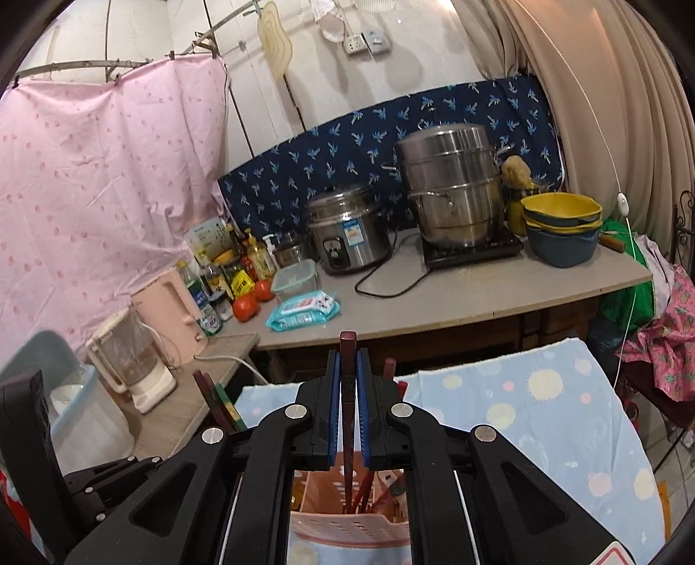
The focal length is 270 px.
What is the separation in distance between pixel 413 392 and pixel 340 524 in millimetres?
272

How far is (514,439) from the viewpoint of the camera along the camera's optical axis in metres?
0.269

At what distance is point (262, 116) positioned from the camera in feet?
3.267

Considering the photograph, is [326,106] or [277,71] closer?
[277,71]

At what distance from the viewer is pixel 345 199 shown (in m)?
0.774

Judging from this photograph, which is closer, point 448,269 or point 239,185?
point 448,269

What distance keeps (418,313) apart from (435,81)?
0.946 meters

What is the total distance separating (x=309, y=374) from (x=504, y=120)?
111.6 centimetres

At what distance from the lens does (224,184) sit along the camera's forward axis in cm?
109.5

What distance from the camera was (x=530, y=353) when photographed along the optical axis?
38.8cm

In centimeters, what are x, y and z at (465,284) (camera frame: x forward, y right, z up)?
(60.8, 27.9, 1.9)

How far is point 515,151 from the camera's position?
2.404 feet

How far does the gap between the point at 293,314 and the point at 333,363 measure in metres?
0.578

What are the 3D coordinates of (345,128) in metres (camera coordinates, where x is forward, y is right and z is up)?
(0.877, -0.013, 0.613)

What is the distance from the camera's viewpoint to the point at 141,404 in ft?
1.510

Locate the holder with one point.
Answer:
(348, 530)

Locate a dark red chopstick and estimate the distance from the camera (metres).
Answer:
(348, 391), 0.119 metres

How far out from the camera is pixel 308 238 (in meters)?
1.068

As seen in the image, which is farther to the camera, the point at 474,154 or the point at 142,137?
the point at 142,137
